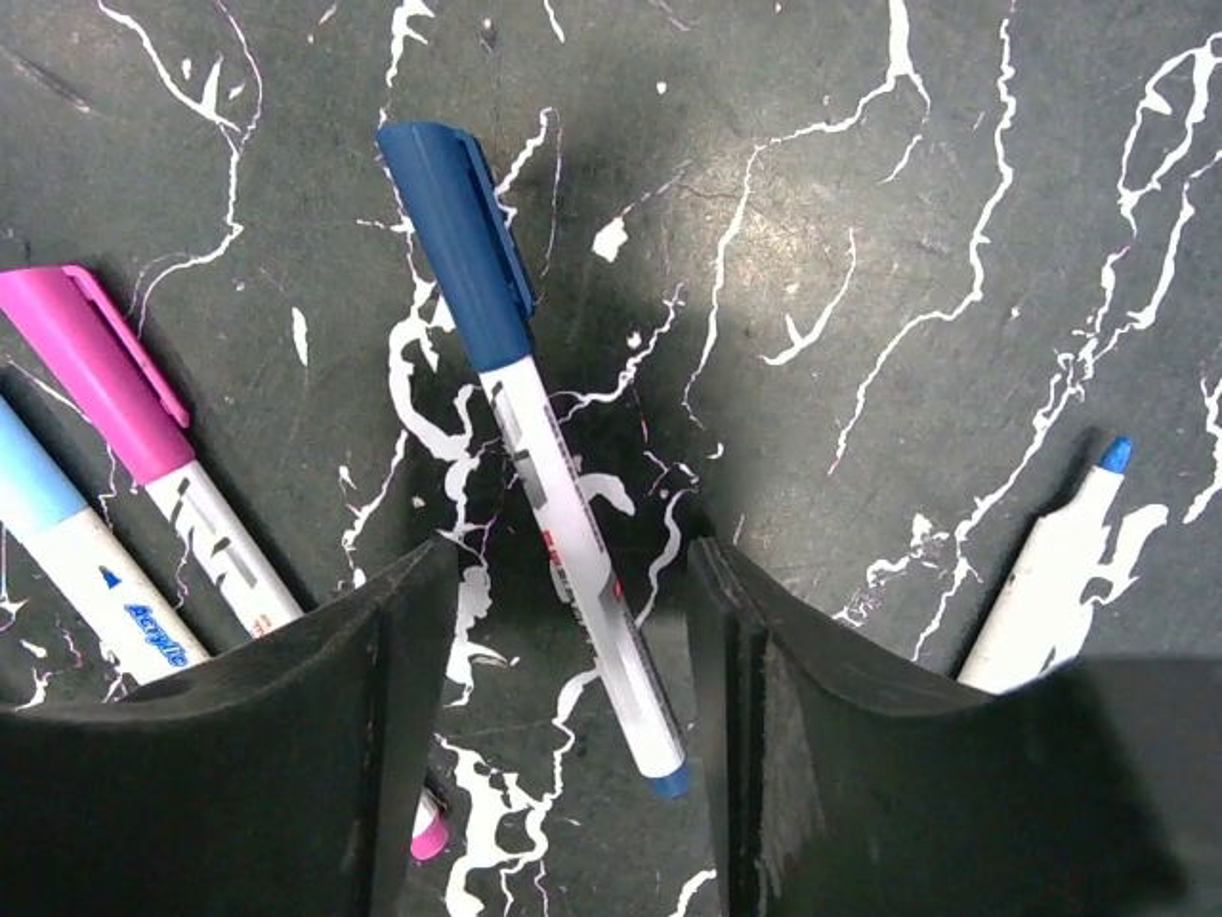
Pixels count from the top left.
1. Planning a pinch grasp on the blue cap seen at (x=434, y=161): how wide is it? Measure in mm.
14
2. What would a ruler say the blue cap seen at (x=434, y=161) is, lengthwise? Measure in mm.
40
